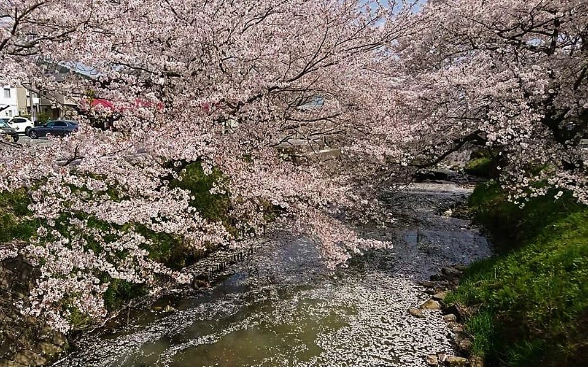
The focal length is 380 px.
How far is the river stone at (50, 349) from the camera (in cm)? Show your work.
Edges: (39, 348), (61, 348)
True size ≈ 37.9 cm
Size in the image = 61 - 39 = 22 px
Depth = focal length · true size / size in the image = 380 · 37.9 / 22 = 654.6 cm
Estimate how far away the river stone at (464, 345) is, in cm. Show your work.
Edges: (465, 337), (465, 355)
True size ≈ 31.6 cm
Size in the image = 355 - 337 = 18 px
Depth = focal length · true size / size in the image = 380 · 31.6 / 18 = 667.1 cm
